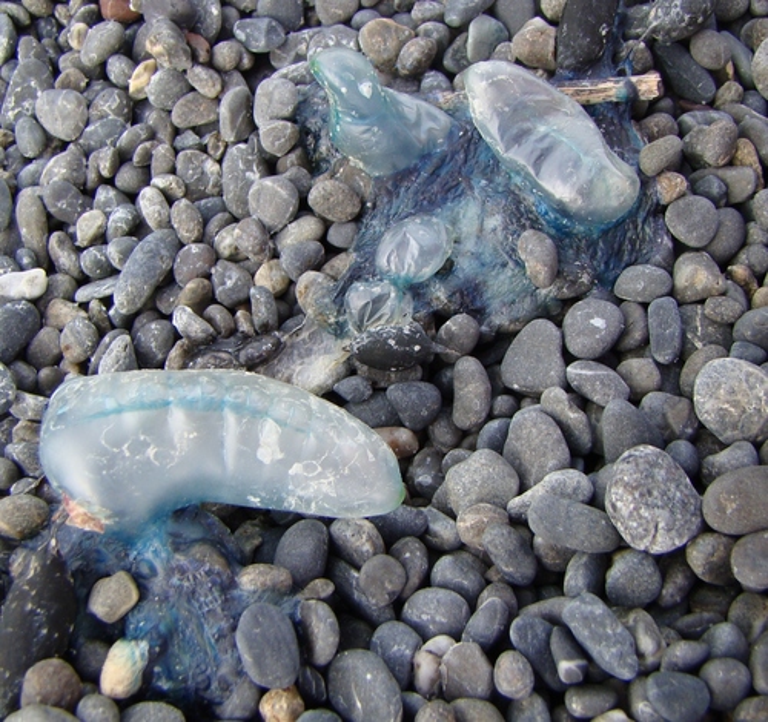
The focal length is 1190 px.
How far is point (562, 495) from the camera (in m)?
0.388
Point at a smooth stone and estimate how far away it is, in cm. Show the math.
Location: (652, 501)
Edge pixels: (625, 452), (676, 547)
Span in the image = √((676 − 625)² + (547 − 452)²) = 108 px
Physical span ≈ 3.3 cm
Distance from the camera = focal length × physical span ÷ span in the image = 1190 × 3.3 ÷ 108 = 36.4 cm
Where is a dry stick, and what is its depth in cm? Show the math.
Location: (613, 89)
Edge pixels: (558, 89), (661, 86)
Span in the image = √((661 − 558)² + (89 − 86)²) = 103 px
Physical span ≈ 4.1 cm
Distance from the camera = focal length × physical span ÷ span in the image = 1190 × 4.1 ÷ 103 = 47.4 cm
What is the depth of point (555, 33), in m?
0.487
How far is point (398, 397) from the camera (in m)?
0.429
